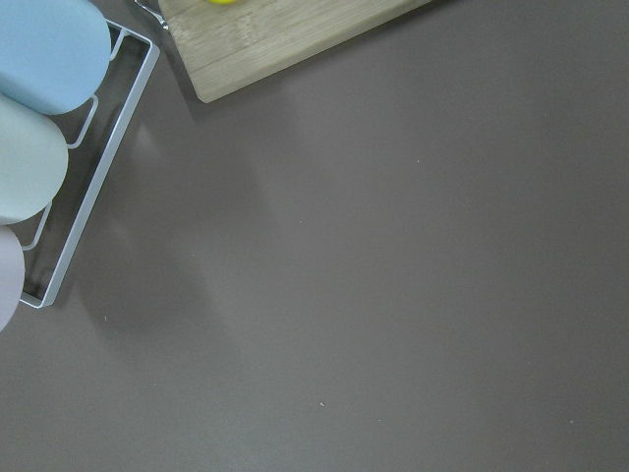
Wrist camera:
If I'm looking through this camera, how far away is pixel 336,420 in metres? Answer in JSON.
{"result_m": 0.357}
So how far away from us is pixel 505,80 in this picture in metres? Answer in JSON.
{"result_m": 0.339}
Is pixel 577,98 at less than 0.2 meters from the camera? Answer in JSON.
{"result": false}
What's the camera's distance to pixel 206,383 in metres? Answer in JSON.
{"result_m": 0.364}
